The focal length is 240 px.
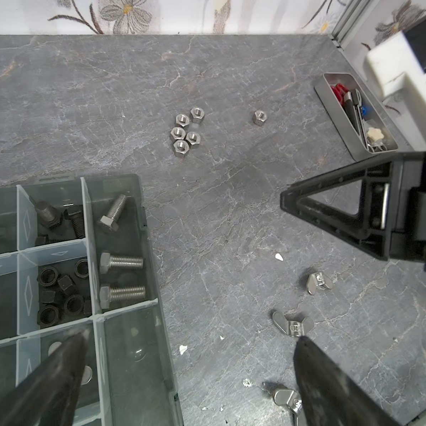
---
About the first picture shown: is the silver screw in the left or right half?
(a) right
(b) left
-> b
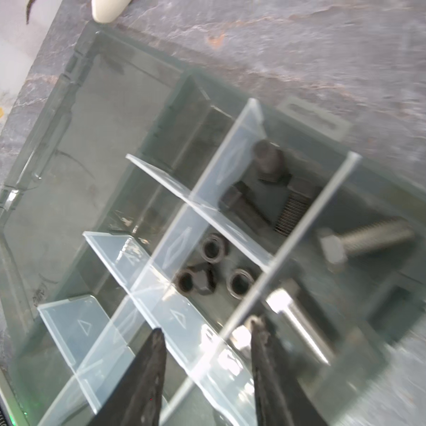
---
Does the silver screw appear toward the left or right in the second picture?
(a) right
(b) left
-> a
